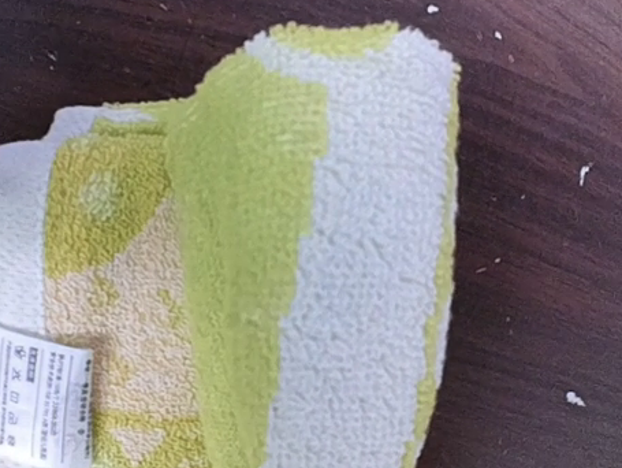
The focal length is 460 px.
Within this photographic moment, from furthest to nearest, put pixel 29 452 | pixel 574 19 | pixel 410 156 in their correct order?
pixel 574 19
pixel 29 452
pixel 410 156

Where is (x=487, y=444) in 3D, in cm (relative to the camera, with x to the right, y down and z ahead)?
(5.0, 6.0, 11.7)

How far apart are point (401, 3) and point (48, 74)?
104 mm

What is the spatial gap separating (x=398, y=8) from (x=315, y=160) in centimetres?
8.5

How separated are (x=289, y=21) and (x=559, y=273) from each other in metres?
0.10

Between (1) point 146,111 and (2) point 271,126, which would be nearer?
(2) point 271,126

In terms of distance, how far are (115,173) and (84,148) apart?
0.034 feet

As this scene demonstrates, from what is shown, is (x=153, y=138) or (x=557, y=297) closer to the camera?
(x=153, y=138)

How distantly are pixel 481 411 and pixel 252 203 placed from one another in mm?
94

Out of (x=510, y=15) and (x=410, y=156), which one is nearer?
(x=410, y=156)

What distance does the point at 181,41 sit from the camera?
4.57 inches

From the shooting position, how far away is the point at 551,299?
12.0 cm

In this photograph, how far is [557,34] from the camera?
124 mm

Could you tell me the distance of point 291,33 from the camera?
65 mm

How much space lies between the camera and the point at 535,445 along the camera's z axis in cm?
11.8

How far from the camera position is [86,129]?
0.10 m

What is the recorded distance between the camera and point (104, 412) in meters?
0.09

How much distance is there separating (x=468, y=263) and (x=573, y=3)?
9.7 cm

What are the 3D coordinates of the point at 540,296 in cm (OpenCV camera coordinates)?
(6.5, 1.8, 12.0)

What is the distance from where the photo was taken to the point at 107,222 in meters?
0.09

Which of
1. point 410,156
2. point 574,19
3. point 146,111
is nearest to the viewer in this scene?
point 410,156

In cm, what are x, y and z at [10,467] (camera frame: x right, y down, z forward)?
(-7.0, 5.5, 8.3)

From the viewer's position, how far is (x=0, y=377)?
3.31 inches
